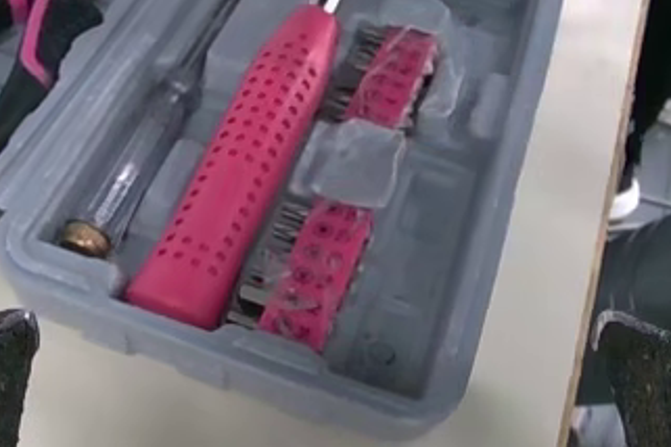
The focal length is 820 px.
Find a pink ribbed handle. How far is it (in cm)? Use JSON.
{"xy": [187, 276], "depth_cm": 20.1}
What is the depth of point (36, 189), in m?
0.211
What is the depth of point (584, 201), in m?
0.256
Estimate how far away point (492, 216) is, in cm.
22.3
